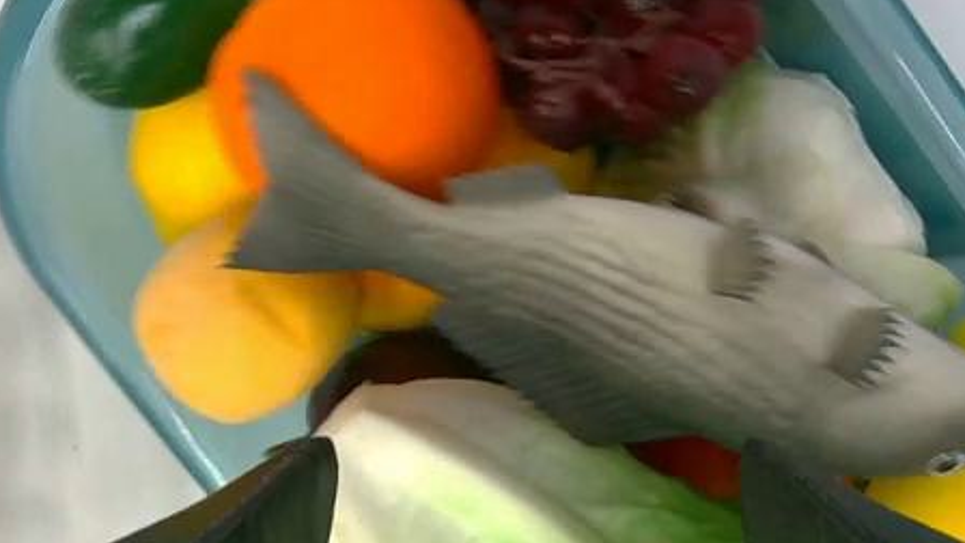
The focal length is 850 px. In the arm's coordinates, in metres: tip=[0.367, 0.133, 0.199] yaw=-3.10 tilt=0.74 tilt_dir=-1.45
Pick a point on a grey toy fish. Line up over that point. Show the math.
Grey toy fish: pixel (647, 322)
Spot straight below the gripper: (557, 380)
Error right in the picture ≈ 0.023 m
Error up in the picture ≈ 0.018 m
Picture right, in the arm's axes = (cos(yaw), sin(yaw)) = (cos(-3.10), sin(-3.10)) = (-0.999, -0.042)
Picture up, in the arm's axes = (-sin(yaw), cos(yaw)) = (0.042, -0.999)
Move = error right × picture right + error up × picture up = 0.023 × (-0.999, -0.042) + 0.018 × (0.042, -0.999) = (-0.022, -0.019) m
New position = tip + move = (0.367, 0.133) + (-0.022, -0.019) = (0.345, 0.114) m
Distance to move = √((-0.022)² + (-0.019)²) = 0.029 m
Lined up before moving (within 0.02 m)? 0.029 ≥ 0.02, so no
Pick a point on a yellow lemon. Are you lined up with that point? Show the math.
Yellow lemon: pixel (186, 182)
Spot straight below the gripper: (557, 380)
Error right in the picture ≈ -0.119 m
Error up in the picture ≈ 0.056 m
Picture right, in the arm's axes = (cos(yaw), sin(yaw)) = (cos(-3.10), sin(-3.10)) = (-0.999, -0.042)
Picture up, in the arm's axes = (-sin(yaw), cos(yaw)) = (0.042, -0.999)
Move = error right × picture right + error up × picture up = -0.119 × (-0.999, -0.042) + 0.056 × (0.042, -0.999) = (0.121, -0.051) m
New position = tip + move = (0.367, 0.133) + (0.121, -0.051) = (0.488, 0.082) m
Distance to move = √(0.121² + (-0.051)²) = 0.131 m
Lined up (within 0.02 m)? 0.131 ≥ 0.02, so no
